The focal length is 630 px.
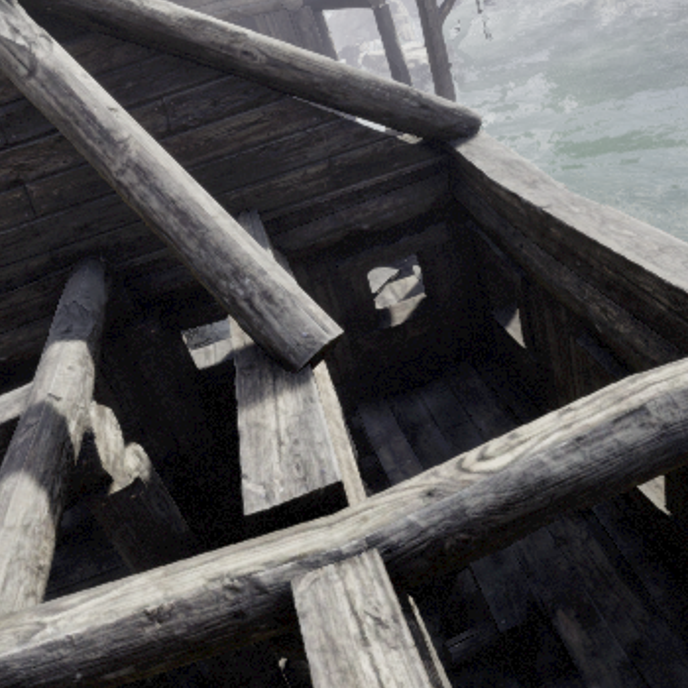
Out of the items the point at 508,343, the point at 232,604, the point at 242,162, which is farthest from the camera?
the point at 508,343

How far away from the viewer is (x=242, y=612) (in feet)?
8.88

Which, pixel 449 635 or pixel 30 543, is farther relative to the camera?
pixel 449 635

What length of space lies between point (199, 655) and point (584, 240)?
11.5ft

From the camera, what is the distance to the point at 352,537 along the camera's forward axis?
2.75 m

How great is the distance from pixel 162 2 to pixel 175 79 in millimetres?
659

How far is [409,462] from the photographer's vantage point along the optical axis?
23.6ft

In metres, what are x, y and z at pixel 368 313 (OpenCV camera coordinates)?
(0.29, -0.40, 7.72)

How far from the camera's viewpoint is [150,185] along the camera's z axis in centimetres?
393

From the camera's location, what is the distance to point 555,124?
68.4 feet

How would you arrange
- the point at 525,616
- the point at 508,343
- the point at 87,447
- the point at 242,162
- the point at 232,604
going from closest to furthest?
1. the point at 232,604
2. the point at 87,447
3. the point at 525,616
4. the point at 242,162
5. the point at 508,343

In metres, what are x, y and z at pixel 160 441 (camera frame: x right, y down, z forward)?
(-2.30, 1.18, 7.87)

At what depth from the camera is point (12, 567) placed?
10.4 ft

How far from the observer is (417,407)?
8.12 m

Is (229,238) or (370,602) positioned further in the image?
(229,238)

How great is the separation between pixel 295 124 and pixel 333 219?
1.11 meters

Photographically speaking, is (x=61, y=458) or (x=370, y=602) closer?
(x=370, y=602)

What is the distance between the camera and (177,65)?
18.4 feet

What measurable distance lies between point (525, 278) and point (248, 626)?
4.38 m

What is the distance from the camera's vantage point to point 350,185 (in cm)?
654

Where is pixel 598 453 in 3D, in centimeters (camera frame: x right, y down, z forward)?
(108, 45, 278)

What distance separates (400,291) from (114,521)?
6.64m

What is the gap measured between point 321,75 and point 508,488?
448 cm
